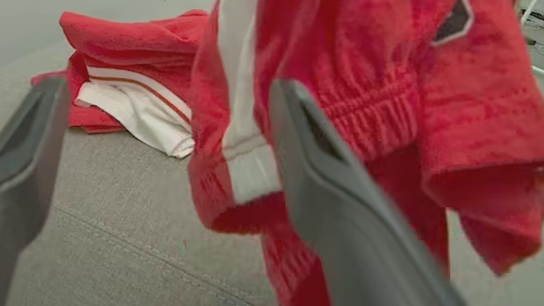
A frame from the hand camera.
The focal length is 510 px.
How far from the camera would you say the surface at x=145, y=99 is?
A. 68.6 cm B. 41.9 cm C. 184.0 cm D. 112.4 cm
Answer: B
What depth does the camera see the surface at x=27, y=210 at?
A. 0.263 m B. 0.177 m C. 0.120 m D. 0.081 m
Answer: D
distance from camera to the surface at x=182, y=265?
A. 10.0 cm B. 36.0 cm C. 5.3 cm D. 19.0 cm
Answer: B
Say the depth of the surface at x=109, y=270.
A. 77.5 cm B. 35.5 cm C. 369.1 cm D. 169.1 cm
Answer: B
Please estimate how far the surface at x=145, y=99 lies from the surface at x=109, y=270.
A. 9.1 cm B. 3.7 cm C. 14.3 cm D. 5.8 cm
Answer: C
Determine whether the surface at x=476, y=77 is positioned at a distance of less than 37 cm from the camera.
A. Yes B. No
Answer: A
